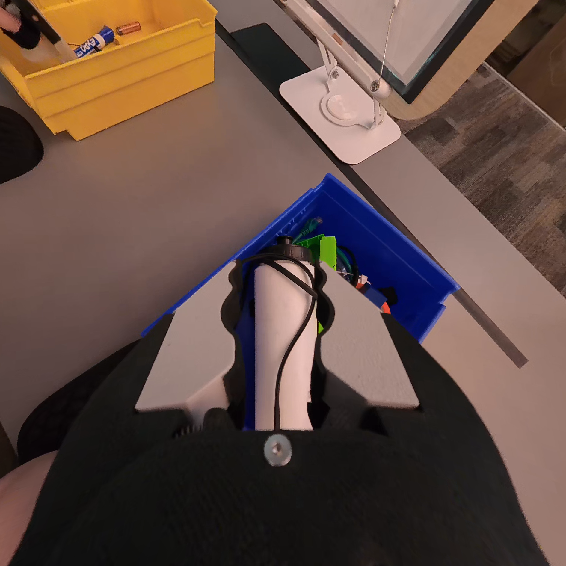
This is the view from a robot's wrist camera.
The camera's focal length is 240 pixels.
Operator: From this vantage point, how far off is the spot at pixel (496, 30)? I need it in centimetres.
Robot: 24.1 centimetres
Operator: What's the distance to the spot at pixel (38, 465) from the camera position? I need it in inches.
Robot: 9.2 inches
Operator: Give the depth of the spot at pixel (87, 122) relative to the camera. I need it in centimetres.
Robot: 36.3 centimetres
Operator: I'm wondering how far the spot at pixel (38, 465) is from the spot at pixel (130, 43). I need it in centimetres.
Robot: 50.3 centimetres
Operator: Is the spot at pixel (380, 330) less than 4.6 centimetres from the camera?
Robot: no
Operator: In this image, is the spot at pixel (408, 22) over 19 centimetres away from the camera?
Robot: yes
